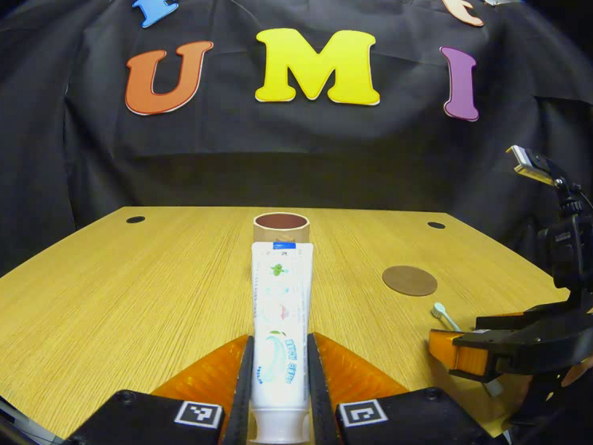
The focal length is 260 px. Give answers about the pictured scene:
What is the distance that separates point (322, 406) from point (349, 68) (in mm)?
775

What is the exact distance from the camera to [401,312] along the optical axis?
287 mm

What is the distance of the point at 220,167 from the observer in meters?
0.661

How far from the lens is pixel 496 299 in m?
0.293

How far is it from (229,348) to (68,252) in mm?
490

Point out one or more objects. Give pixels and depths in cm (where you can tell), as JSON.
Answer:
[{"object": "round brown coaster", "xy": [410, 280], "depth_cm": 36.1}, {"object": "wooden desk", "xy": [108, 301], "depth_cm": 25.6}, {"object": "beige cup", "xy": [280, 224]}, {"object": "white toothpaste tube", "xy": [282, 318], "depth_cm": 12.8}]

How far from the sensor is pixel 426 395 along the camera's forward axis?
0.208 ft

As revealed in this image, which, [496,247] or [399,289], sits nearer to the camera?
[399,289]

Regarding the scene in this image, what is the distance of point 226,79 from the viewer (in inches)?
23.39

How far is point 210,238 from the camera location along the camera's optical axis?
0.494 m

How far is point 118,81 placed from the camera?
1.797 feet

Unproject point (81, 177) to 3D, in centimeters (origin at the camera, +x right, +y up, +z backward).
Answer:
(-70.8, 18.6, -61.2)

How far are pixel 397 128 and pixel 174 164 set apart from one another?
63.4 cm

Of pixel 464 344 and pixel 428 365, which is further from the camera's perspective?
pixel 428 365

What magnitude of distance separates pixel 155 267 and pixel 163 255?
4.8cm

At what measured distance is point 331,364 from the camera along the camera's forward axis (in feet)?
0.358

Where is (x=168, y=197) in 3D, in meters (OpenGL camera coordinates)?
(-0.375, 0.089, -0.681)

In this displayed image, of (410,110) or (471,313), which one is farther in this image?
(410,110)
